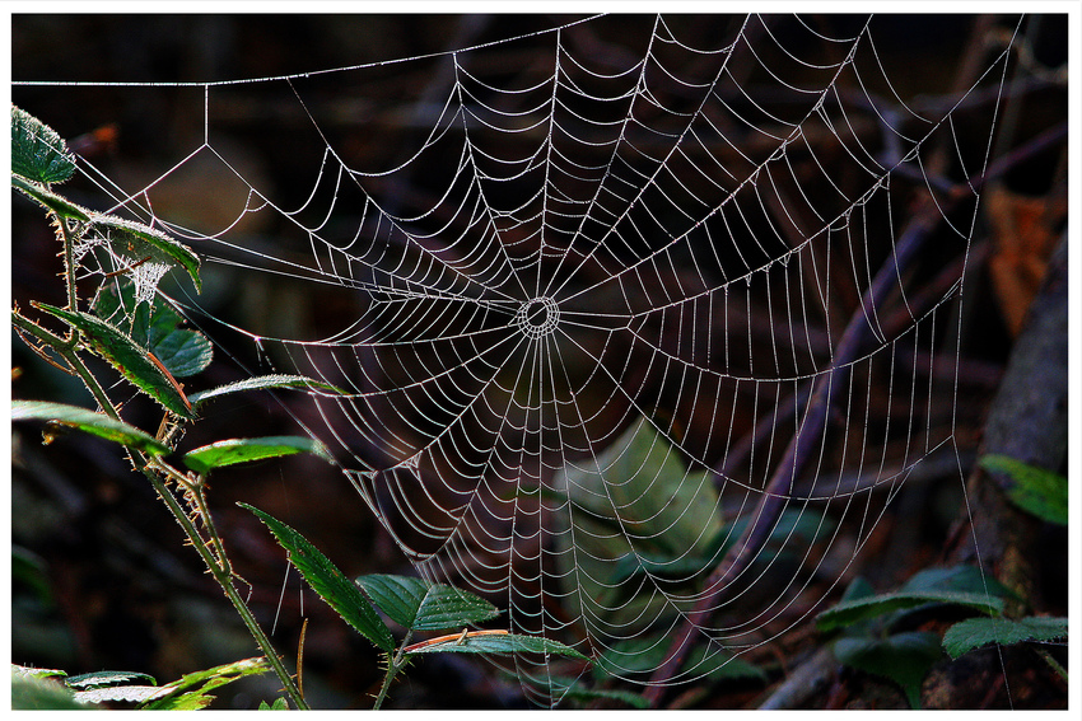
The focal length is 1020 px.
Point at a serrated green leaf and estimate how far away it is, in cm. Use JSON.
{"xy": [920, 594], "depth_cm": 35.7}
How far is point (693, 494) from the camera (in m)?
0.471
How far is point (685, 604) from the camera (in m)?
0.446
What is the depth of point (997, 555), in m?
0.429
